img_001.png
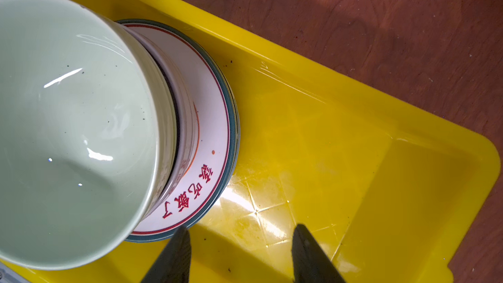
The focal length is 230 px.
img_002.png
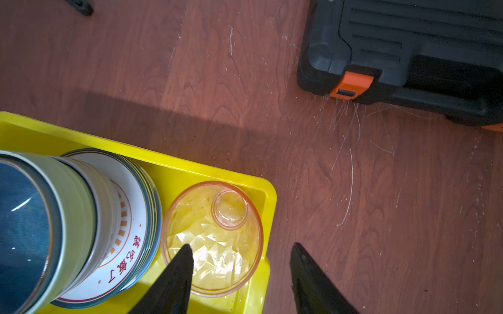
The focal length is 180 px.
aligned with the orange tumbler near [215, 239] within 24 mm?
no
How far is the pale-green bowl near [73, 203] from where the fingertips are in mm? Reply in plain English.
The gap is 179 mm.
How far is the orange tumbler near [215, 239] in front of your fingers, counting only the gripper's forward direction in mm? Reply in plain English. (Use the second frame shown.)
36 mm or so.
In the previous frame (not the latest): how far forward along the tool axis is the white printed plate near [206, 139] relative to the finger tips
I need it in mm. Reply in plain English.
Something like 124 mm.
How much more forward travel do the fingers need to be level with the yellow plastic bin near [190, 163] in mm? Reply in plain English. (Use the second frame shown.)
Roughly 111 mm ahead of the tips.
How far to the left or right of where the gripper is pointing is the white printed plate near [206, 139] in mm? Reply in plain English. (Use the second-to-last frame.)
Maybe 30 mm left.
